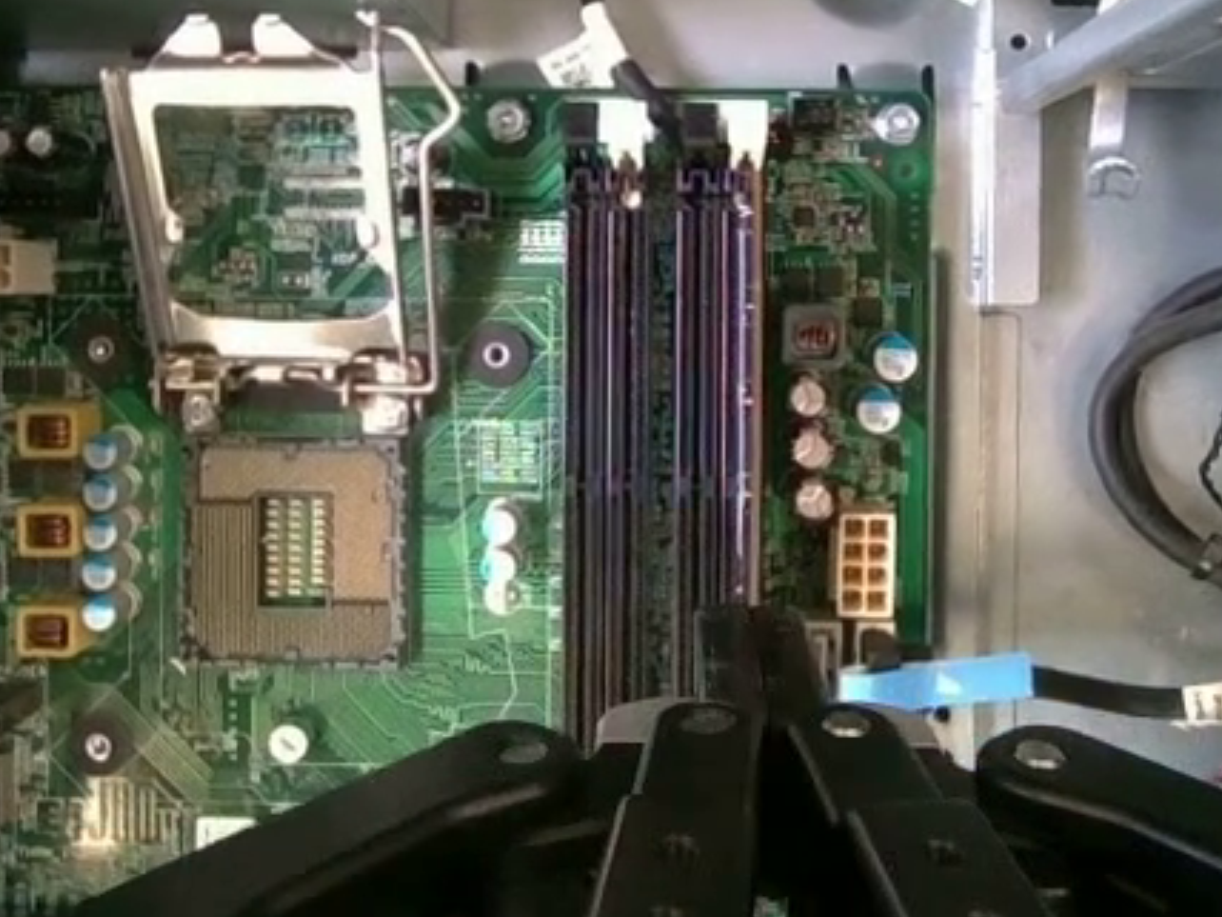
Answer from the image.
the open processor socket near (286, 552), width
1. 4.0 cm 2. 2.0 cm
1.
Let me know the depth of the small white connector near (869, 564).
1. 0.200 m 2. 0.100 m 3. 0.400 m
1.
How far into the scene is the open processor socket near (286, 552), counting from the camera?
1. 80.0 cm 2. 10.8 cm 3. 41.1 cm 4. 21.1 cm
4.
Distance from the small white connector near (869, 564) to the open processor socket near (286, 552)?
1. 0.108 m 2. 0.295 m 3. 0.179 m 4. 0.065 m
1.
